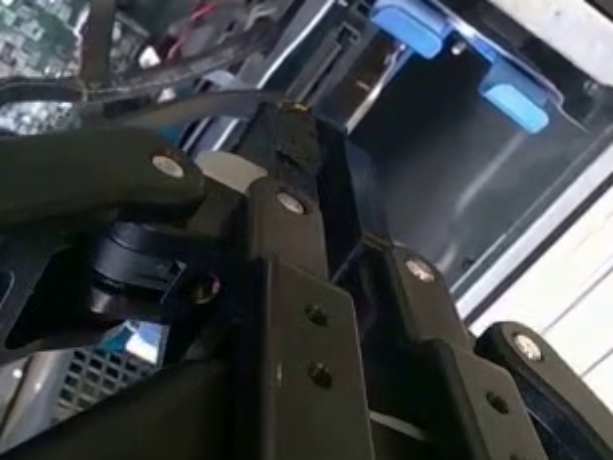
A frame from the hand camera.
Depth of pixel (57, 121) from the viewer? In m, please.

0.325 m

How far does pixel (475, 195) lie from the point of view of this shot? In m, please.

0.223 m

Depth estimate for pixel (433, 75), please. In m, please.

0.279 m

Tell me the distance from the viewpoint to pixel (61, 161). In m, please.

0.097 m

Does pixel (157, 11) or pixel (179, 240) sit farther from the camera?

pixel (157, 11)

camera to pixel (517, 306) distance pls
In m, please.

0.414 m

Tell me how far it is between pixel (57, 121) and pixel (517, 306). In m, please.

0.244 m

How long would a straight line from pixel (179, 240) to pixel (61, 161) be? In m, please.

0.018 m

